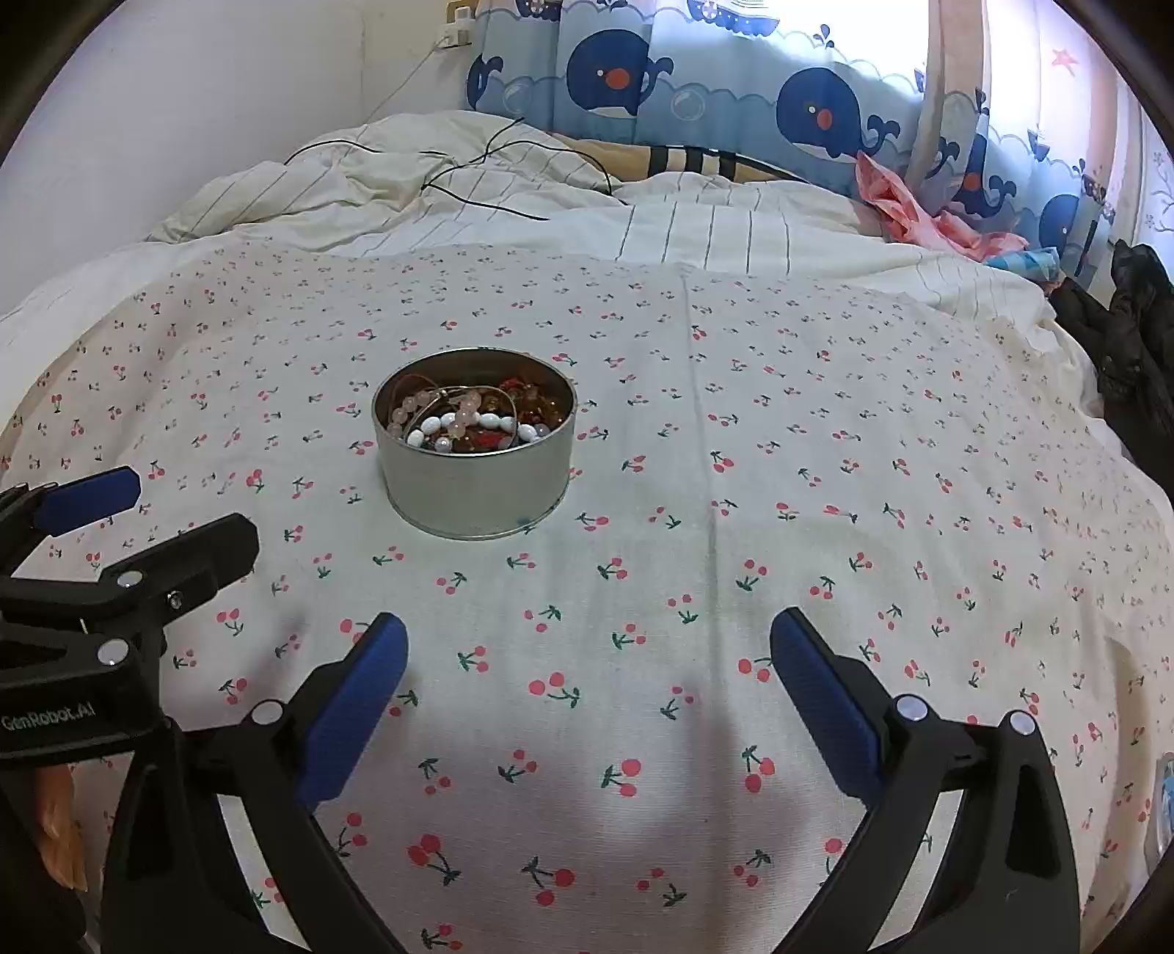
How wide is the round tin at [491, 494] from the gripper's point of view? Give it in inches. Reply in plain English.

From the image, the width of the round tin at [491, 494] is estimated at 3.4 in.

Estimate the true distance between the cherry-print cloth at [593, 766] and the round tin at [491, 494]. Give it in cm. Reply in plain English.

distance from the cherry-print cloth at [593, 766] to the round tin at [491, 494] is roughly 11.5 cm

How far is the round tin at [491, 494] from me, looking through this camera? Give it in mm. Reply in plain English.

The round tin at [491, 494] has a depth from the camera of 188 mm.

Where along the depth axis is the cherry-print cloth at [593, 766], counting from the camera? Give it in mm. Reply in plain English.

Along the camera's viewing axis, the cherry-print cloth at [593, 766] is 130 mm out.

